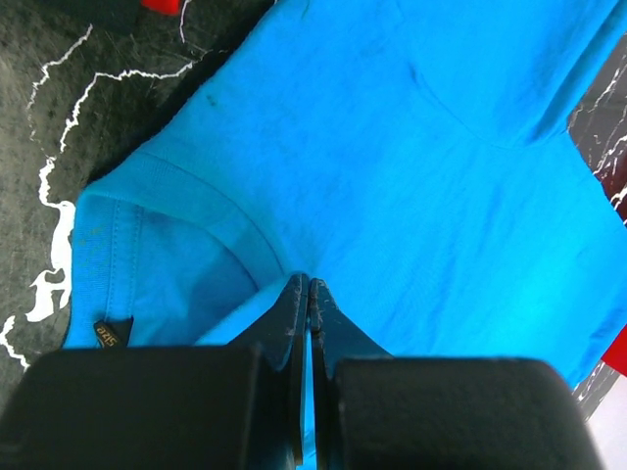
[request] Is point 29,327 or is point 370,404 the farther one from the camera?
[reply] point 29,327
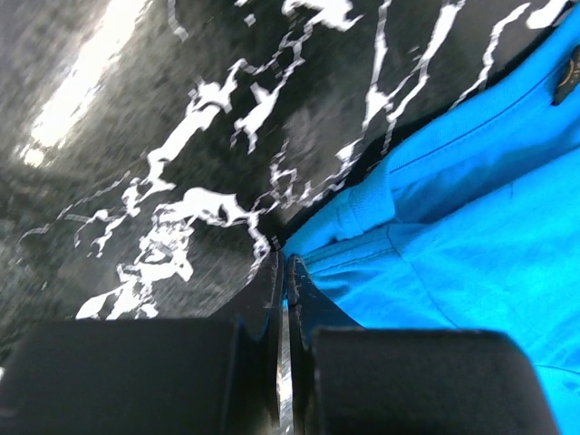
[request] Is point 483,42 or is point 482,368 the farther one from the camera?
[reply] point 483,42
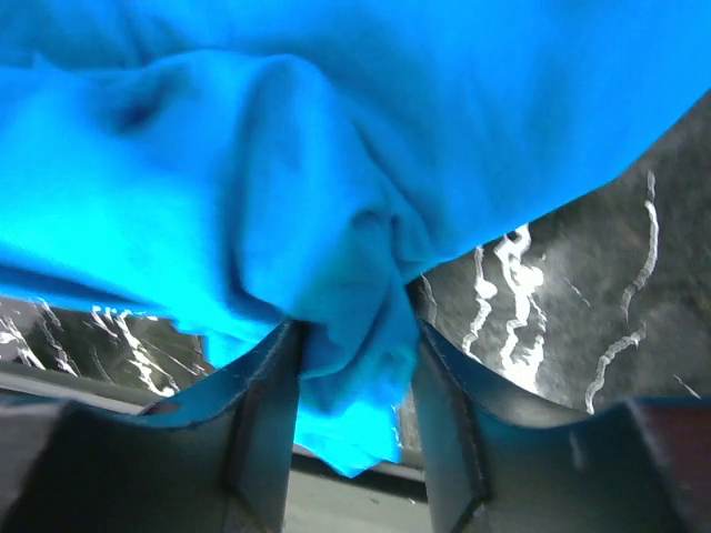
[request] Is point 67,393 or is point 263,383 the farther one from the camera?
[reply] point 67,393
